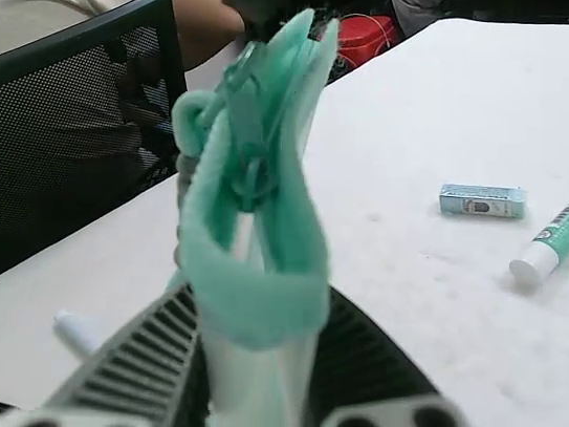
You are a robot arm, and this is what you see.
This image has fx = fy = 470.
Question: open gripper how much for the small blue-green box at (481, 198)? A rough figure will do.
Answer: It measures about 2 cm.

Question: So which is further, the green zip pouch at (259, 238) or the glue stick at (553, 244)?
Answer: I think the glue stick.

